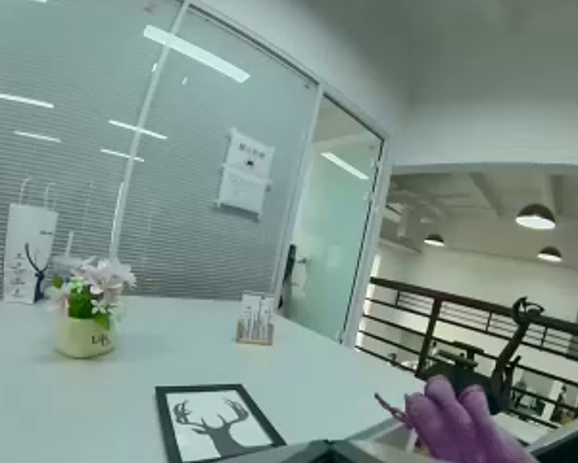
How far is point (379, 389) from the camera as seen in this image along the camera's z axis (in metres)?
0.558

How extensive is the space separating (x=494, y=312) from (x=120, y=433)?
223.3 centimetres

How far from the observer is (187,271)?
69.68 inches

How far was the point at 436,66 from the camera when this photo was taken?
2.943 metres

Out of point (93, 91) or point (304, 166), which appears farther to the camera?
point (304, 166)

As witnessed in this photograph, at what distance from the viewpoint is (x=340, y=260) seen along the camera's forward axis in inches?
107.31

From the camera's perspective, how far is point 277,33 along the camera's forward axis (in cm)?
209.7

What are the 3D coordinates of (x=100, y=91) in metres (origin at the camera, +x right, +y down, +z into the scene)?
(-1.015, -0.787, 1.444)

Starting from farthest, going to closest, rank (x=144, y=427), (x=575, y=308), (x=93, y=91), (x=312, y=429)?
(x=575, y=308), (x=93, y=91), (x=312, y=429), (x=144, y=427)

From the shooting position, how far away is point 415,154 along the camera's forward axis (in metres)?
2.808

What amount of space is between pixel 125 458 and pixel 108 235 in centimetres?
151.1

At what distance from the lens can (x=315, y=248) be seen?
257.5 centimetres

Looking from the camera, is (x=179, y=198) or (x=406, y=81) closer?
(x=179, y=198)

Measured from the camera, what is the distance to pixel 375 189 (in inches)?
112.78

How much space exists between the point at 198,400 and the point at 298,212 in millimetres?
2104

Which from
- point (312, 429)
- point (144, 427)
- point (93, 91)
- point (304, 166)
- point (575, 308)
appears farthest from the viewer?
point (575, 308)

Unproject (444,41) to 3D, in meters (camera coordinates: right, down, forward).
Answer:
(1.701, -2.307, 2.923)

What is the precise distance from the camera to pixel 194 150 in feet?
5.839

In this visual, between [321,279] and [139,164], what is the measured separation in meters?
1.738

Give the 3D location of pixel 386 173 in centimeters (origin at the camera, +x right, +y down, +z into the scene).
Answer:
(100.2, -62.6, 295.2)

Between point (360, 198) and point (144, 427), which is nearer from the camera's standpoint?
point (144, 427)

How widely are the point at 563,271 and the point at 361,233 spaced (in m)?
3.038

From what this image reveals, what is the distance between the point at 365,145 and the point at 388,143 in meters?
0.268
